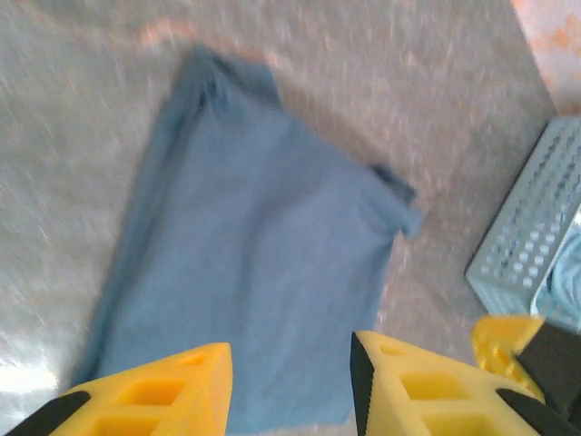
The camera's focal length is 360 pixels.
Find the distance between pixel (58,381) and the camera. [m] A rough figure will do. 0.20 m
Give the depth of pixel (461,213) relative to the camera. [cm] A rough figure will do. 42 cm
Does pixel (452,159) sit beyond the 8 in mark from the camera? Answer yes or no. Yes
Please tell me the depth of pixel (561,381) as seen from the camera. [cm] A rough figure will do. 20 cm
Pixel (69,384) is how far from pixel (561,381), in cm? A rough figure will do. 28 cm
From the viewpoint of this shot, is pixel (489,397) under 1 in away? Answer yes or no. No
